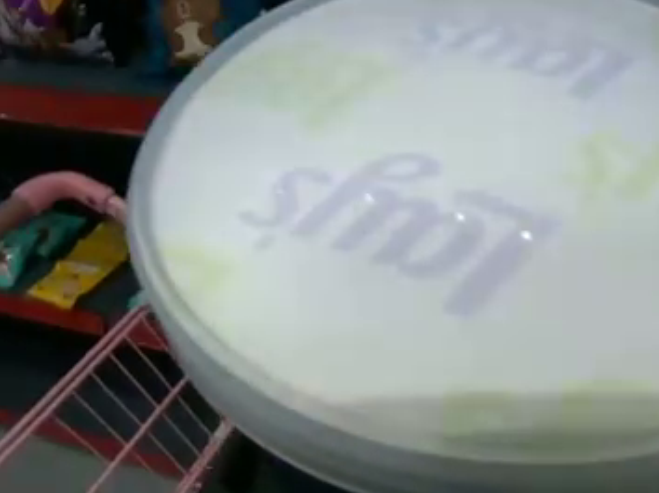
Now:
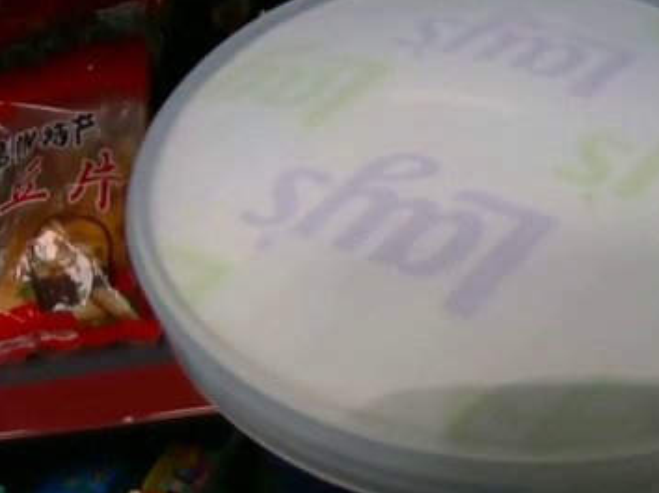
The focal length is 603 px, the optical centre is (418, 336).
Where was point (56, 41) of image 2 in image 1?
out of view
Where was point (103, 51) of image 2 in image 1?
out of view
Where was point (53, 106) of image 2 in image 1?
out of view
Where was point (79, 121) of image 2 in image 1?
out of view
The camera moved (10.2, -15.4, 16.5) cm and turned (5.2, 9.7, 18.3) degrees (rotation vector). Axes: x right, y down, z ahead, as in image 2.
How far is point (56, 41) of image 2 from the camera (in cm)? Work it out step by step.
In image 1: out of view, so can't triangulate
Depth by eye ~ 50.9 cm
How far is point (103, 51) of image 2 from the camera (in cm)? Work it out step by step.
In image 1: out of view, so can't triangulate
Depth by eye ~ 48.7 cm
